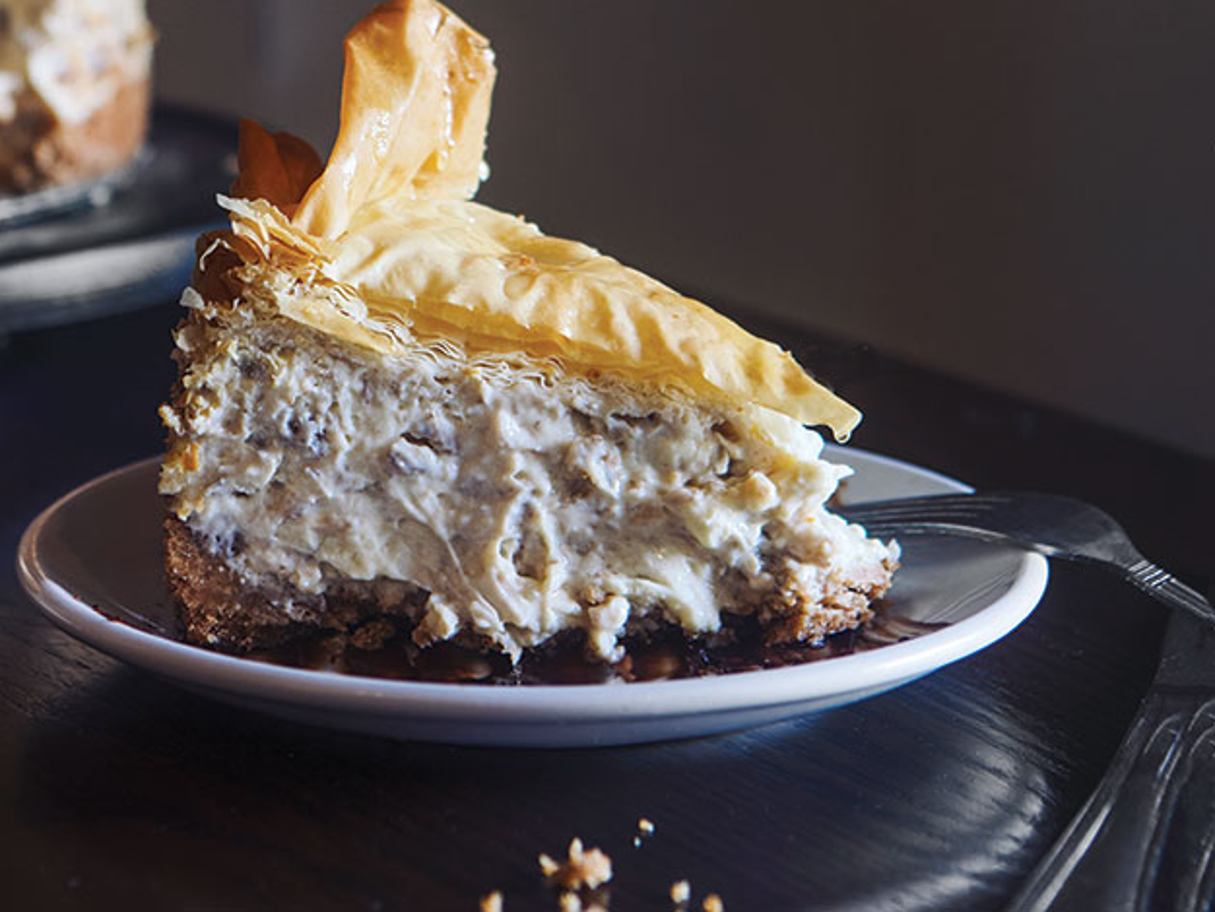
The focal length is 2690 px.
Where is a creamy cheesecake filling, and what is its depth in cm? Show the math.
Position in the image: (493, 488)
Edges: (173, 435), (895, 557)
Apparent span = sqrt((895 - 173)^2 + (557 - 435)^2) = 732 px
Actual span: about 12.1 cm
Depth = focal length * actual span / apparent span = 2690 * 12.1 / 732 = 44.5 cm
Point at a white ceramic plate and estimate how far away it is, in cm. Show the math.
Position in the image: (136, 627)
Edges: (28, 588), (1014, 627)
Apparent span = sqrt((1014 - 28)^2 + (627 - 588)^2) = 987 px
Actual span: about 14.9 cm
Depth = focal length * actual span / apparent span = 2690 * 14.9 / 987 = 40.6 cm
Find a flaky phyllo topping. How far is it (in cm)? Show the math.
Position in the image: (462, 249)
Edges: (241, 127), (841, 435)
Apparent span = sqrt((841 - 241)^2 + (435 - 127)^2) = 674 px
Actual span: about 11.3 cm
Depth = focal length * actual span / apparent span = 2690 * 11.3 / 674 = 45.1 cm
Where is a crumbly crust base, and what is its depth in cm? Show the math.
Position in the image: (398, 608)
Edges: (171, 596), (870, 614)
Apparent span = sqrt((870 - 171)^2 + (614 - 596)^2) = 699 px
Actual span: about 11.7 cm
Depth = focal length * actual span / apparent span = 2690 * 11.7 / 699 = 45.0 cm
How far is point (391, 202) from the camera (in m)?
0.479
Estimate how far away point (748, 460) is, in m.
0.445
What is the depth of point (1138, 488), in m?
0.554
